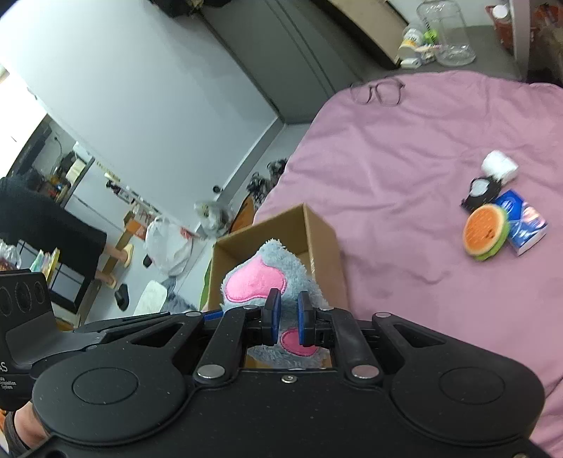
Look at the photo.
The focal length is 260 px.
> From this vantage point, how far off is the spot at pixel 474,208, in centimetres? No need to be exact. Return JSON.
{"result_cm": 27}
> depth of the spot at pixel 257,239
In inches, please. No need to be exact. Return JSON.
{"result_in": 14}
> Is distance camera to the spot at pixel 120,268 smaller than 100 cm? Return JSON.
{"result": false}
